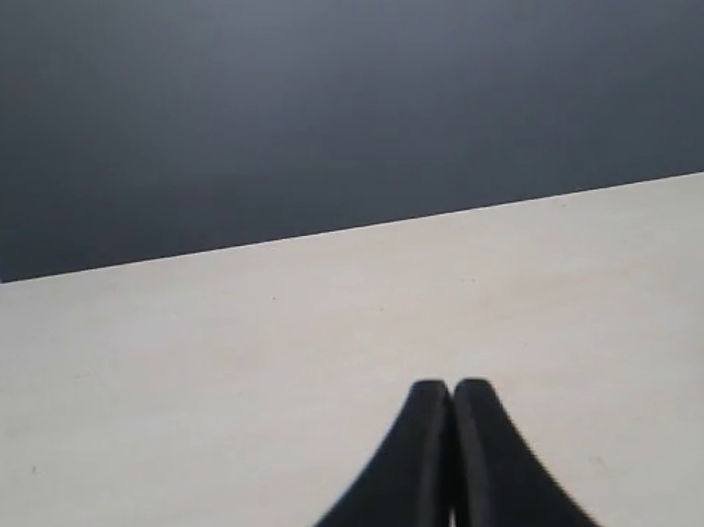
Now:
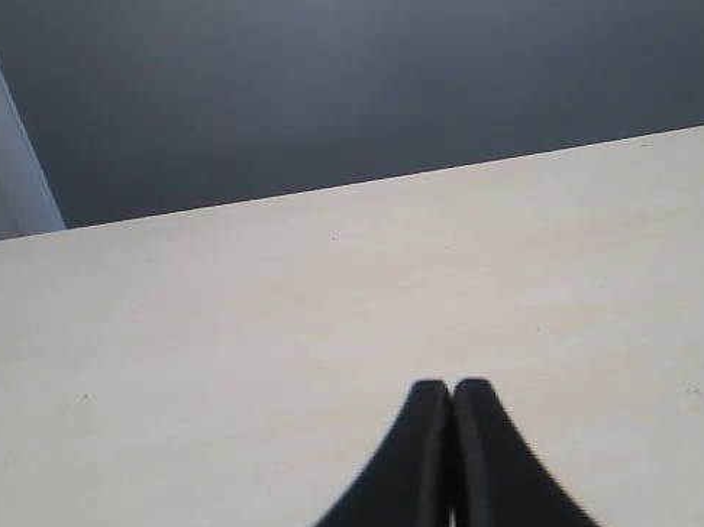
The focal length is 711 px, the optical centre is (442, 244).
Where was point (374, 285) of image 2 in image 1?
[315, 350]
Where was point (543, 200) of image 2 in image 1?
[472, 262]
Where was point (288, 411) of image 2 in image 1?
[236, 481]
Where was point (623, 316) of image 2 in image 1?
[539, 384]
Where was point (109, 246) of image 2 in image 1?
[54, 303]
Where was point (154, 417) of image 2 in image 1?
[108, 488]
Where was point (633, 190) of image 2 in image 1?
[553, 254]
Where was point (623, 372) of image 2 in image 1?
[537, 441]
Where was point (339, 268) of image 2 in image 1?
[282, 331]
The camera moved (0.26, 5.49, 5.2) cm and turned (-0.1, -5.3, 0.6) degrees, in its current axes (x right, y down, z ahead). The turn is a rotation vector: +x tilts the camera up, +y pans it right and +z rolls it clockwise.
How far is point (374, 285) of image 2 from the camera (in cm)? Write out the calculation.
Match in image 1: (315, 350)
Lens distortion: small
With the camera's turn undone = (315, 350) rotated by (0.1, 5.3, -0.6) degrees = (383, 348)
Shift in y = 348 - 285 = 63 px
Pixels from centre = 348 - 244 = 104 px
Depth = (focal length * move down - pixels from centre * move ahead) / shift = (711 * 5.49 - 104 * 5.2) / 63 = (3903.39 - 540.8) / 63 = 3362.59 / 63 = 53.4 cm
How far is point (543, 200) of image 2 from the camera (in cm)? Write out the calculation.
Match in image 1: (472, 262)
Lens distortion: small
With the camera's turn undone = (472, 262) rotated by (0.1, 5.3, -0.6) degrees = (539, 260)
Shift in y = 260 - 200 = 60 px
Pixels from centre = 260 - 244 = 16 px
Depth = (focal length * move down - pixels from centre * move ahead) / shift = (711 * 5.49 - 16 * 5.2) / 60 = (3903.39 - 83.2) / 60 = 3820.19 / 60 = 63.7 cm
